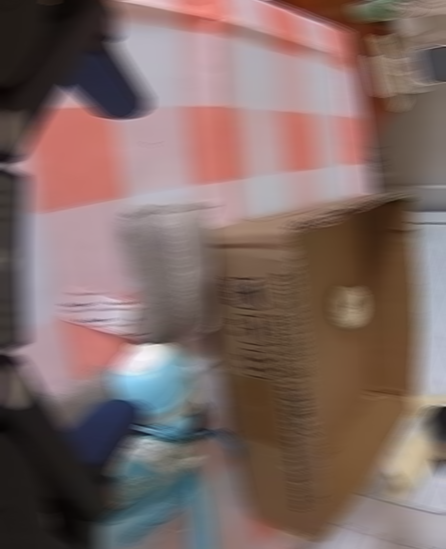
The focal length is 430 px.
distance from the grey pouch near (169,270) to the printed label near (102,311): 45 mm
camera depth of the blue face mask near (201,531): 235 mm
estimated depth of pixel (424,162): 965 mm
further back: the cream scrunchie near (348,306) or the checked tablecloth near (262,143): the cream scrunchie
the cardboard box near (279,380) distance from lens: 271 mm
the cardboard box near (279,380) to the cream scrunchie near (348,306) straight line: 163 mm
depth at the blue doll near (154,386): 222 mm
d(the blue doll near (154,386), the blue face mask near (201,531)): 104 mm
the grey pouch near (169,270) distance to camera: 251 mm
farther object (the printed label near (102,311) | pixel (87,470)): the printed label near (102,311)
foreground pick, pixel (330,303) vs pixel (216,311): pixel (216,311)
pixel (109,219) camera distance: 242 mm
